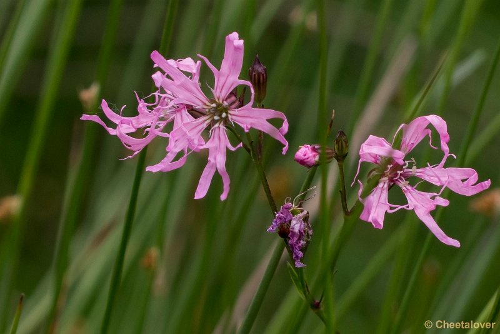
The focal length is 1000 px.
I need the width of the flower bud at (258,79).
0.5 centimetres
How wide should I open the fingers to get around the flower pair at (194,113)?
6.0 centimetres
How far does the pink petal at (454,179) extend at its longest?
2.2 centimetres
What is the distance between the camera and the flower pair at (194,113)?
31.0 centimetres
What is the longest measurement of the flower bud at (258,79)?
1.4 centimetres
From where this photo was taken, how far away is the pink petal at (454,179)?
29.7 centimetres
